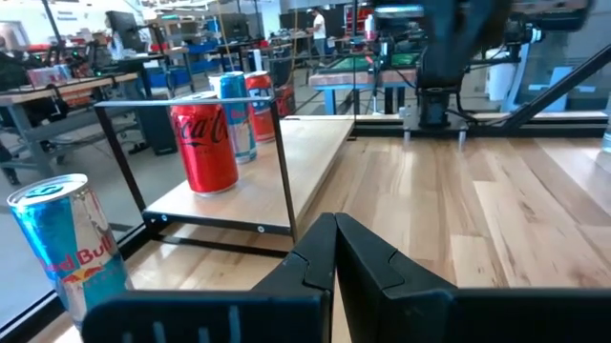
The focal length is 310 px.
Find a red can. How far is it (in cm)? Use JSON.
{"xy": [198, 119], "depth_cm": 35.7}
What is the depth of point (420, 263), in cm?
31.8
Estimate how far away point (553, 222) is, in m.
0.35
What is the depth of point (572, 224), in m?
0.35
